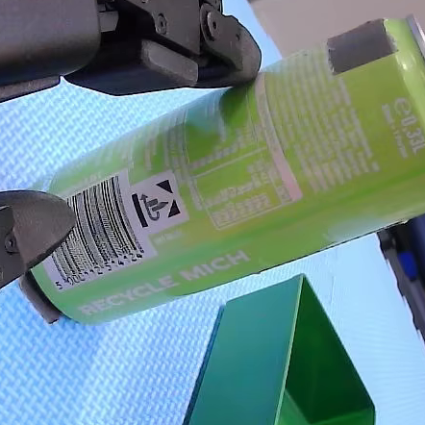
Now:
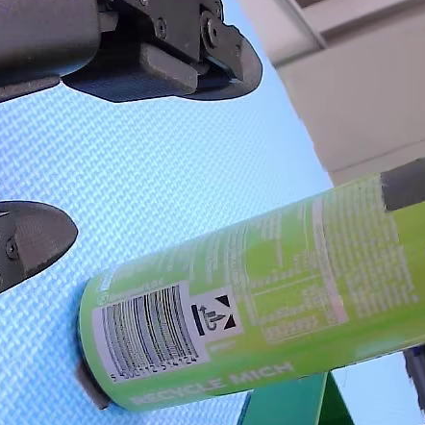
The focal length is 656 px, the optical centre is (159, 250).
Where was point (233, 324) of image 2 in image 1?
[177, 211]
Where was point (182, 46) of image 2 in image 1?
moved
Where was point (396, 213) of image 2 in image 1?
[345, 75]
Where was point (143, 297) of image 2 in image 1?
[82, 193]
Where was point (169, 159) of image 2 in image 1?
hidden
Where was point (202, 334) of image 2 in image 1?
[145, 225]
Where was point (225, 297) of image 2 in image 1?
[166, 182]
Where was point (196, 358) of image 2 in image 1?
[142, 253]
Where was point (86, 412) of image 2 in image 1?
[32, 325]
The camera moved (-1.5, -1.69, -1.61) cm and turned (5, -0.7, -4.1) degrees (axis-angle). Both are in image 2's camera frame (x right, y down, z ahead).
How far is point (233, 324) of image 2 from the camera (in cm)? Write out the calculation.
In image 1: (177, 211)
Lens distortion: small
Corrected for the turn = (177, 211) rotated by (-5, 0.7, 4.1) degrees = (186, 270)
Shift in y = 270 - 324 = -54 px
Pixels from centre = 270 - 250 = 20 px
Depth = (focal length * move down - pixels from centre * move ahead) / shift = (656 * (-1.69) - 20 * (-1.61)) / (-54) = (-1108.64 - (-32.2)) / (-54) = -1076.44 / (-54) = 19.9 cm
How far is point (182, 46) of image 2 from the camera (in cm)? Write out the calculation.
In image 1: it moved, so can't triangulate
Estimated depth ~ 13.1 cm
